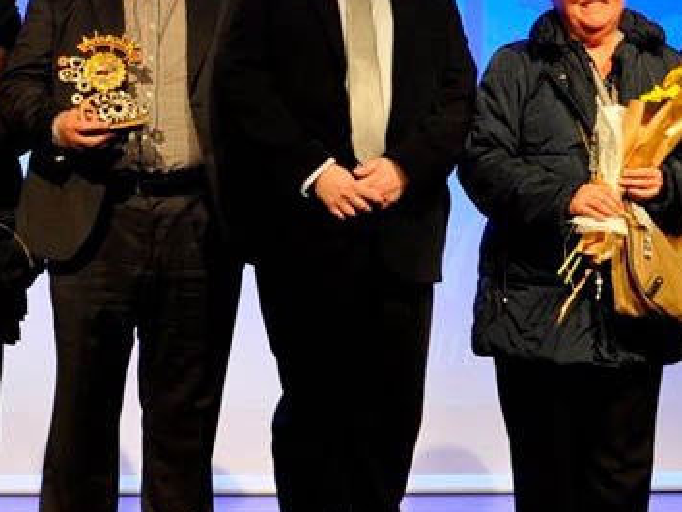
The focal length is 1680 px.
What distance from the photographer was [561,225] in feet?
11.5

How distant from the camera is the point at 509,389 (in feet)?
11.8

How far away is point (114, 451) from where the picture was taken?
12.0 feet

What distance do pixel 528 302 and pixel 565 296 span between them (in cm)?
8

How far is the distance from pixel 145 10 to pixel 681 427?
4.23m

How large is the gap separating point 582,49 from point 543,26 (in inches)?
3.8

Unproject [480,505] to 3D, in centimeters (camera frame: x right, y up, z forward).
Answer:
(54, -96, 661)

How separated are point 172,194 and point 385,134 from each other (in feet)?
1.55

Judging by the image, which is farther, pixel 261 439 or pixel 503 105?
pixel 261 439

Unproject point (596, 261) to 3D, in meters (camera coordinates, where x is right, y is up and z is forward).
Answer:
(0.52, -0.01, 3.46)

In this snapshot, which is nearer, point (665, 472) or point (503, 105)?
point (503, 105)

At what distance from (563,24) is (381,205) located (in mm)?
640

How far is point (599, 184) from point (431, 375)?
144 inches

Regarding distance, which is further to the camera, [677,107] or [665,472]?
[665,472]

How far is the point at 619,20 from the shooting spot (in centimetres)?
368

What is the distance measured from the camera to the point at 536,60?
364 centimetres

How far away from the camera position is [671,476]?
23.8ft

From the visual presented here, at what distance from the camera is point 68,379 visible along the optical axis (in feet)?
11.7

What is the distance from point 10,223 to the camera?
370cm

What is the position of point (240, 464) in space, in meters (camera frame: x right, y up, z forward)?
(-0.41, -0.86, 6.96)

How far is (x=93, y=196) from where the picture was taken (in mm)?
3532
